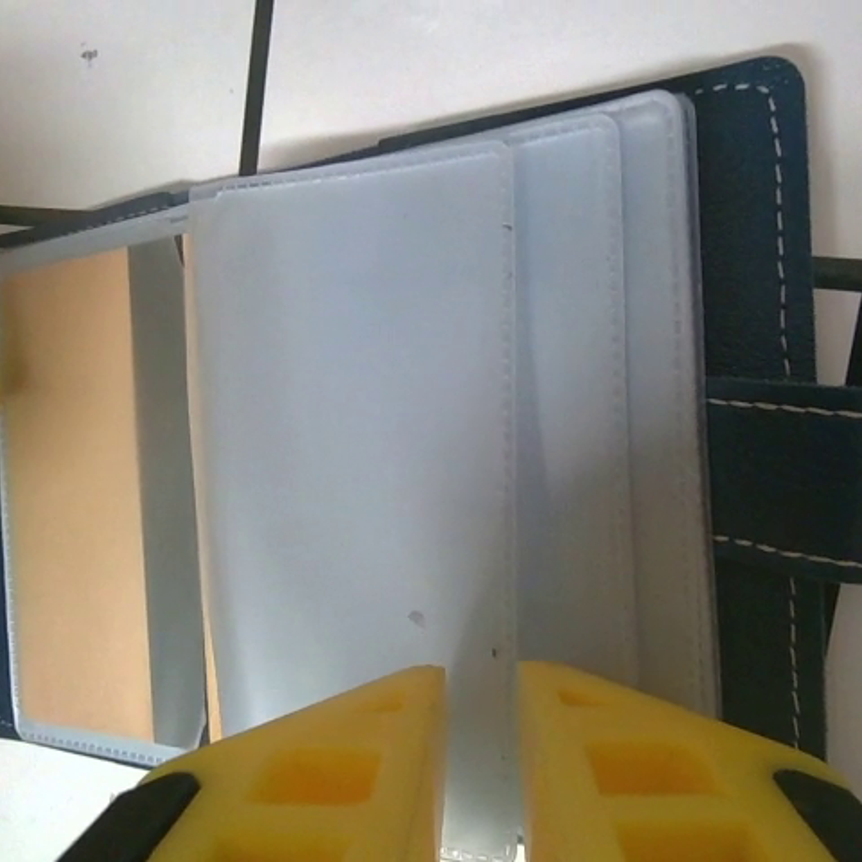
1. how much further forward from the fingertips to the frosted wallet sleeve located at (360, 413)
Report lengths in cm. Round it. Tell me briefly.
2 cm more.
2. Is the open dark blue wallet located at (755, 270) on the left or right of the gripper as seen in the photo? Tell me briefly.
Right, no doubt.
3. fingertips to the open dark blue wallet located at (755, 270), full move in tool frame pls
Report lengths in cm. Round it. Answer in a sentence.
The gripper should go 3 cm right, 5 cm up and 2 cm forward.
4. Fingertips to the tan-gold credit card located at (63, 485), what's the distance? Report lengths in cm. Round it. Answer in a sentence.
Distance is 9 cm.
